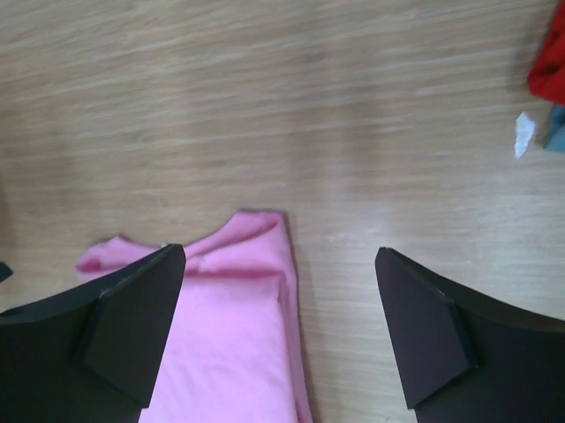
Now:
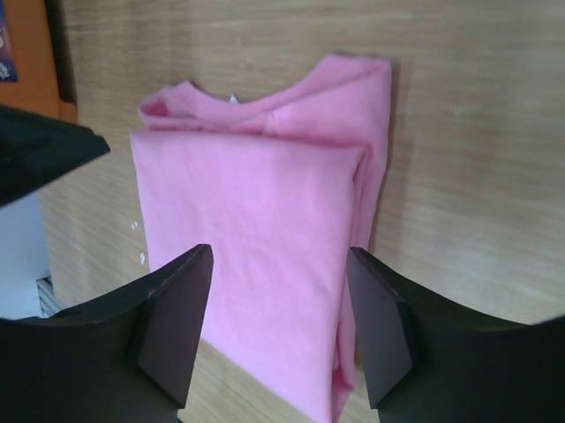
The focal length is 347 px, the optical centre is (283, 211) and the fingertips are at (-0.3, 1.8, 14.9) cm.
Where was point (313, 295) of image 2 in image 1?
[271, 389]
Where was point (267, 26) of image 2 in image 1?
[181, 192]
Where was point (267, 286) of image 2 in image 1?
[233, 393]
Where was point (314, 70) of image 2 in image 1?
[229, 223]
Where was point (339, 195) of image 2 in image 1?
[271, 313]
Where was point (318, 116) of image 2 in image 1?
[240, 256]
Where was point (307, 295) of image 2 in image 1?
[267, 391]
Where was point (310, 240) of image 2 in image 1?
[257, 348]
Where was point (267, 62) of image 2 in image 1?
[187, 217]
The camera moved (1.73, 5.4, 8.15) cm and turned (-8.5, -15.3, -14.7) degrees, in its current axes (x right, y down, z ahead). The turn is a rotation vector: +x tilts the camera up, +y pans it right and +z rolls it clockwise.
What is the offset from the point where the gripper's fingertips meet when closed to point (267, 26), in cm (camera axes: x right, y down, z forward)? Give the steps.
In image 1: (181, 192)
Lens distortion: small
Without the rotation = (181, 192) rotated by (8.5, 15.3, 14.7) degrees = (289, 128)
Disparity in y = 128 - 26 = 102 px
Pixels from centre = 128 - 211 = -83 px
Depth = (focal length * move down - pixels from centre * move ahead) / disparity = (347 * 5.4 - (-83) * 8.15) / 102 = (1873.8 - (-676.45)) / 102 = 2550.25 / 102 = 25.0 cm
Right of the camera = (x - centre x) * depth / focal length = (267 - 283) * 25.0 / 347 = -1.2 cm
Down from the camera = (y - centre y) * depth / focal length = (26 - 211) * 25.0 / 347 = -13.3 cm
Offset = (right, down, depth) - fingertips = (-1.2, -13.3, 25.0) - (-0.3, 1.8, 14.9) = (-0.9, -15.1, 10.1) cm
If I closed now, would that point be between the fingertips? no
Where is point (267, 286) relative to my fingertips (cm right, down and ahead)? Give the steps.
In image 1: (233, 393)
Lens distortion: small
Without the rotation = (233, 393) rotated by (8.5, 15.3, 14.7) degrees = (291, 324)
Disparity in y = 324 - 286 = 38 px
Pixels from centre = 324 - 211 = 113 px
Depth = (focal length * move down - pixels from centre * move ahead) / disparity = (347 * 5.4 - 113 * 8.15) / 38 = (1873.8 - 920.95) / 38 = 952.85 / 38 = 25.1 cm
Right of the camera = (x - centre x) * depth / focal length = (267 - 283) * 25.1 / 347 = -1.2 cm
Down from the camera = (y - centre y) * depth / focal length = (286 - 211) * 25.1 / 347 = 5.4 cm
Offset = (right, down, depth) - fingertips = (-1.2, 5.4, 25.1) - (-0.3, 1.8, 14.9) = (-0.9, 3.6, 10.2) cm
If I closed now, would that point be between the fingertips? no
